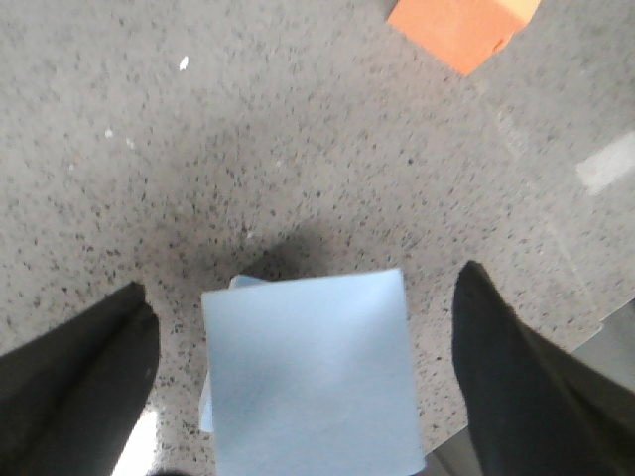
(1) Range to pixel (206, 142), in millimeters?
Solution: 258 millimeters
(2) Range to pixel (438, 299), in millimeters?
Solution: 273 millimeters
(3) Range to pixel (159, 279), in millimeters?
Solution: 242 millimeters
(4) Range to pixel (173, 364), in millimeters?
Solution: 238 millimeters
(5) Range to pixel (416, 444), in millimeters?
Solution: 139 millimeters
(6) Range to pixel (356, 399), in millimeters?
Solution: 138 millimeters
